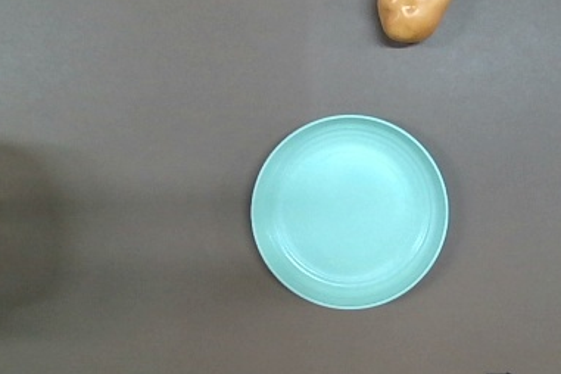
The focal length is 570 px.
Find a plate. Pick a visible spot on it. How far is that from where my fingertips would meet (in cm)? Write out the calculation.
Where the fingertips would meet: at (322, 371), depth ≈ 15.5 cm
Plate: at (349, 212), depth ≈ 58.6 cm
Ahead = object depth - fingertip depth = 58.6 - 15.5 = 43.1 cm
Right of the fingertips ≈ 0.1 cm
Down from the fingertips ≈ -1.6 cm
Total distance = √(ahead² + right² + down²) = √(43.1² + 0.1² + (-1.6)²) = 43.1 cm
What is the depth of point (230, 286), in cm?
60.1
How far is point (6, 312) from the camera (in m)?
0.601
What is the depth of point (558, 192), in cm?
59.4
